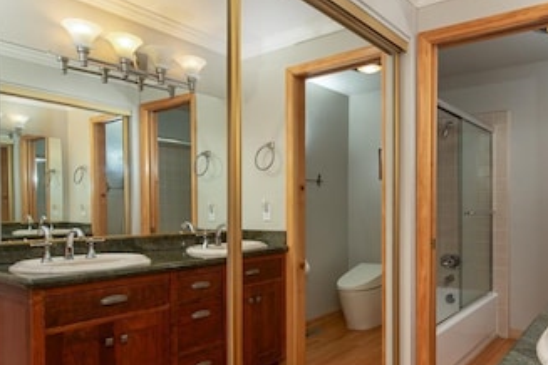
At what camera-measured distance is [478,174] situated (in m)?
3.32

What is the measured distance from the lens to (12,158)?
6.59ft

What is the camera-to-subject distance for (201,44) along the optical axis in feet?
5.84

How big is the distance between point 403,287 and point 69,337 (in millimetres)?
1637

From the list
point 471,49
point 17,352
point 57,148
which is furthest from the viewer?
point 471,49

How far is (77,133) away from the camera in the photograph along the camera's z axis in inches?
83.5

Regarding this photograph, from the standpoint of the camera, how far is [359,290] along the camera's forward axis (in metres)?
3.17

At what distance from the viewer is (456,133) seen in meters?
3.01

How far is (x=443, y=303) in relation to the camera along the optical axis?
265 centimetres

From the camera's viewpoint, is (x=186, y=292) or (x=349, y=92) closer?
(x=186, y=292)

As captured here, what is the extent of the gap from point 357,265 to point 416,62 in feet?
6.04

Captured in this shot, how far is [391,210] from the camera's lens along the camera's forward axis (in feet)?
7.51

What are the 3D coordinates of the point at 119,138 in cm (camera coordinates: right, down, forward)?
(-70, -20, 212)

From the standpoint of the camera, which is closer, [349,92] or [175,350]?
[175,350]

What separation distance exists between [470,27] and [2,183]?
2.38 metres

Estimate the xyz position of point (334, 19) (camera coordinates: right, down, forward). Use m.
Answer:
(0.31, -0.75, 1.93)

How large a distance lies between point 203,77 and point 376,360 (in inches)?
85.8

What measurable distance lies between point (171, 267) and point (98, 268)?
0.29 m

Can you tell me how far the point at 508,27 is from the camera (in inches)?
79.0

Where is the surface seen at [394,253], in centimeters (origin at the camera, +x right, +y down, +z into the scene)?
(72, 42, 225)

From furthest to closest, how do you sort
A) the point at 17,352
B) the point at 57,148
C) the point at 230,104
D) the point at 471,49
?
the point at 471,49
the point at 57,148
the point at 17,352
the point at 230,104

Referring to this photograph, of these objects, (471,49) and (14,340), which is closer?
(14,340)

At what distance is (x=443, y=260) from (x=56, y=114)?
2.47 metres
